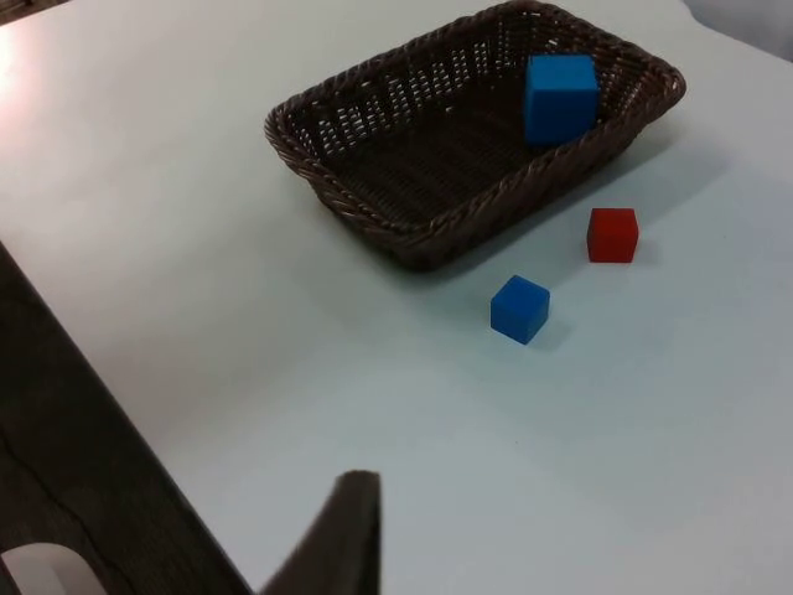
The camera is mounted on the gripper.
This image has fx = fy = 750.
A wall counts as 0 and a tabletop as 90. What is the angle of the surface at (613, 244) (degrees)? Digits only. 4
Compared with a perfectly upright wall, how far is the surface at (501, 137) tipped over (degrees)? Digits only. 90
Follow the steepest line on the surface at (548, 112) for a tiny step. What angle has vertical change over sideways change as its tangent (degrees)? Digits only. 88
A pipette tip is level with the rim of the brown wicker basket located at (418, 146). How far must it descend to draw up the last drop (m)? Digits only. 0.058
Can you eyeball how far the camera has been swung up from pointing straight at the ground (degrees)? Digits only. 43
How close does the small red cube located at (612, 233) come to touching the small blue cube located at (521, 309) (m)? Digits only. 0.069
